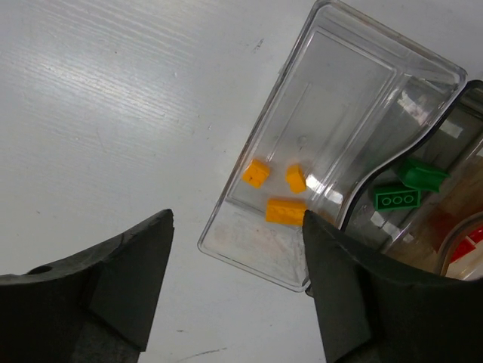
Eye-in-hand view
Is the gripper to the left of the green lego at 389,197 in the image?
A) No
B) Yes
B) Yes
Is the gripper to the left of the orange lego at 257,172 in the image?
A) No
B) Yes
B) Yes
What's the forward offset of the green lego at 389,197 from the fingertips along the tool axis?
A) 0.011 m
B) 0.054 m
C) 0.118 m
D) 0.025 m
B) 0.054 m
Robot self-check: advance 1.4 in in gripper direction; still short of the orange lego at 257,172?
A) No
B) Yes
B) Yes
